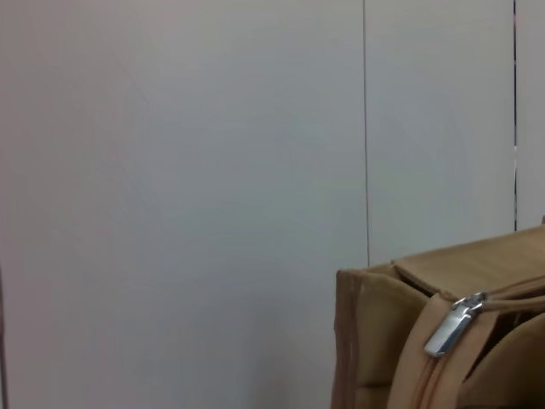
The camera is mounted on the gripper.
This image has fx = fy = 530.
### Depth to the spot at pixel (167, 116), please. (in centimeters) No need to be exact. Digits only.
43

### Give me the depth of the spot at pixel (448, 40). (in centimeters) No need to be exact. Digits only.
69

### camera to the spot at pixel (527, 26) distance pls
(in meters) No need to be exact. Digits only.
0.79

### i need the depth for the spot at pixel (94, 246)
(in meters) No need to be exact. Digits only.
0.40

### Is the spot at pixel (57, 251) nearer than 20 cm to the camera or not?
no

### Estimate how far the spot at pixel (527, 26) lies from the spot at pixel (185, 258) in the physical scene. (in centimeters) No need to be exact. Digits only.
64

